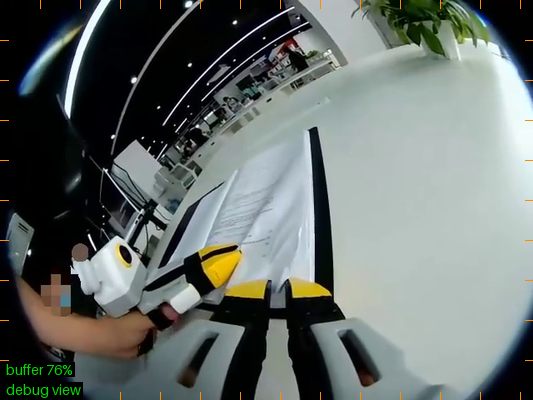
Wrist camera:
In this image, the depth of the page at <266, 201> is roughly twenty-three centimetres.
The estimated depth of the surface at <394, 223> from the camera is eleven centimetres.
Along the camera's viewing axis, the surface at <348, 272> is eleven centimetres out.
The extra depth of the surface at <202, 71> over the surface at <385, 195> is three hundred forty-nine centimetres.
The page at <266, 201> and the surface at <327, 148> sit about twelve centimetres from each other.
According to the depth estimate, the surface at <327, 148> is twenty-four centimetres from the camera.
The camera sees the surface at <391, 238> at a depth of ten centimetres.
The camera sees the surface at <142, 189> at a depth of three hundred twenty-nine centimetres.
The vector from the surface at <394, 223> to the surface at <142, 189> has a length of four hundred fifty-one centimetres.
